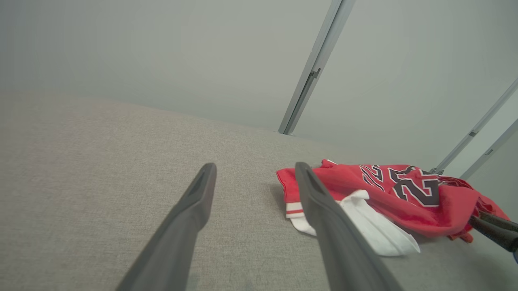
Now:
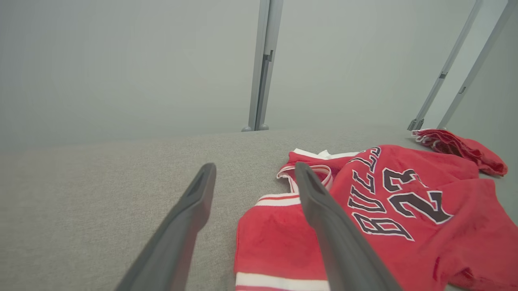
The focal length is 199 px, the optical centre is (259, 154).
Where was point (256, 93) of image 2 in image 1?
[294, 104]
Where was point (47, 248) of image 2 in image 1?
[129, 176]
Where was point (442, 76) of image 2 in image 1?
[471, 133]
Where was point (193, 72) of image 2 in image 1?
[246, 70]
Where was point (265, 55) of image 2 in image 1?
[312, 72]
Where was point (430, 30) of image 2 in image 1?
[471, 87]
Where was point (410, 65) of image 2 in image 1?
[444, 115]
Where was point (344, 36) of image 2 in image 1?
[389, 73]
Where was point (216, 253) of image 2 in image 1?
[258, 217]
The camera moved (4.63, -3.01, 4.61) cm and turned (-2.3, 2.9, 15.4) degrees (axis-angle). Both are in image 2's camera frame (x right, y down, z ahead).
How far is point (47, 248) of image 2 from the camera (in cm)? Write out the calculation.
Same point in image 1: (129, 176)
Lens distortion: too large to triangulate
Estimated depth: about 16.9 cm
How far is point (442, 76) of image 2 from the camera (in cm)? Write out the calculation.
Same point in image 1: (471, 133)
Lens distortion: too large to triangulate
Estimated depth: about 99.7 cm
